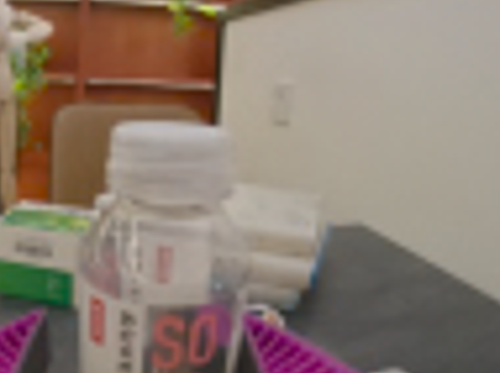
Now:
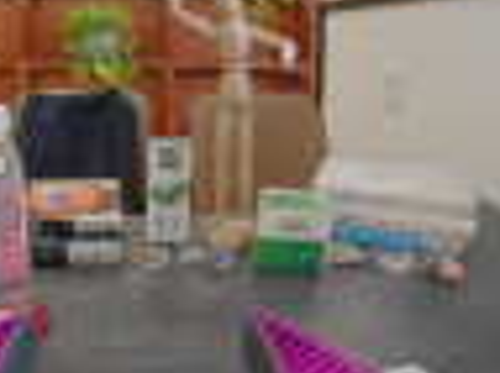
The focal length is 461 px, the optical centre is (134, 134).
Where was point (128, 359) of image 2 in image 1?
out of view
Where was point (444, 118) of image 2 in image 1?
[330, 132]
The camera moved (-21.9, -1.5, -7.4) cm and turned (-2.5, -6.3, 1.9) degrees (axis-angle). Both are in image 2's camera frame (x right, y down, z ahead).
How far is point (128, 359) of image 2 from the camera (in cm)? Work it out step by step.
Same point in image 1: out of view, so can't triangulate
Depth ~ 34.0 cm
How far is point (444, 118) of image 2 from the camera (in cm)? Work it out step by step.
Same point in image 1: (330, 132)
Lens distortion: too large to triangulate
Depth ~ 81.7 cm
